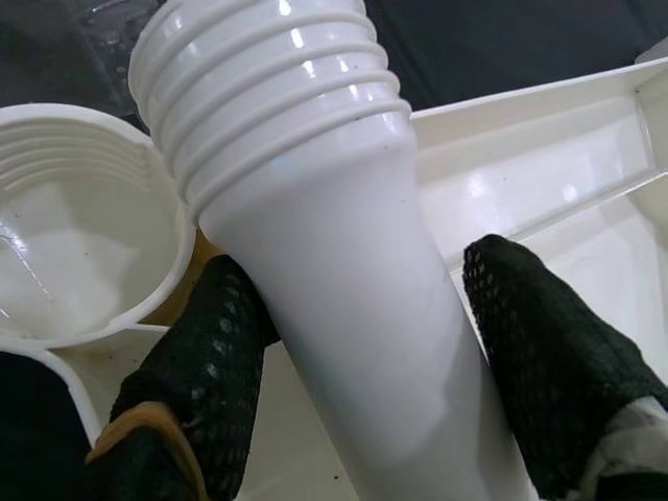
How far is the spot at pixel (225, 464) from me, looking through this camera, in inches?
2.5
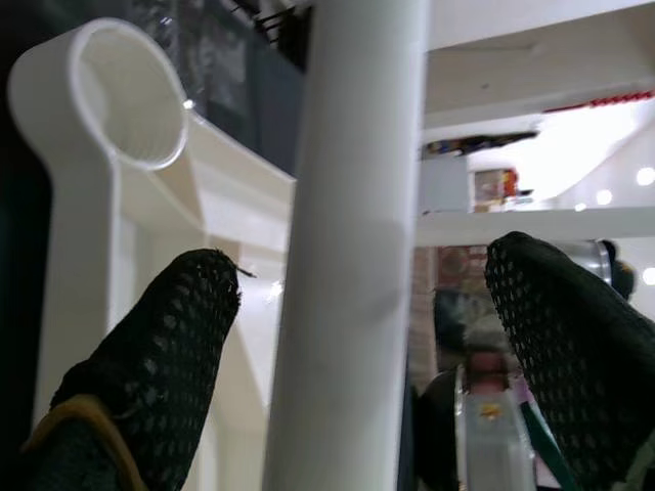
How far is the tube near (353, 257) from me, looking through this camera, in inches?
3.1
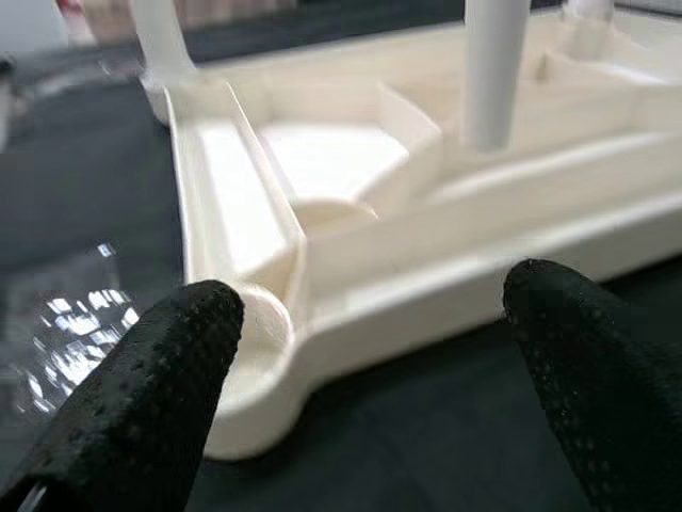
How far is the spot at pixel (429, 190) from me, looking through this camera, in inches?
9.6
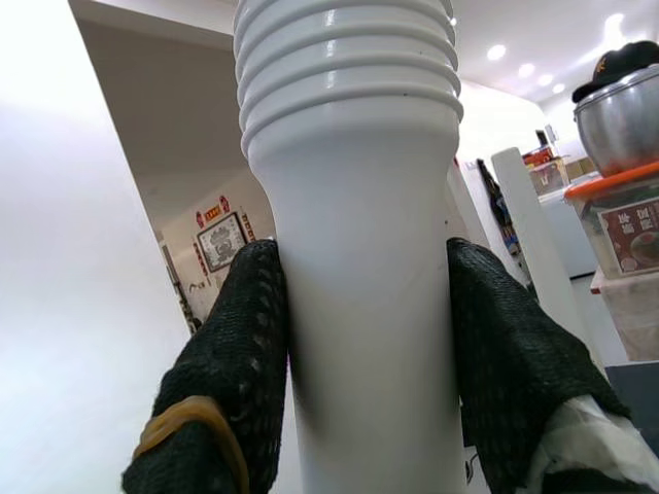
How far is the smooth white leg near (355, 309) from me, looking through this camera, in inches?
2.9
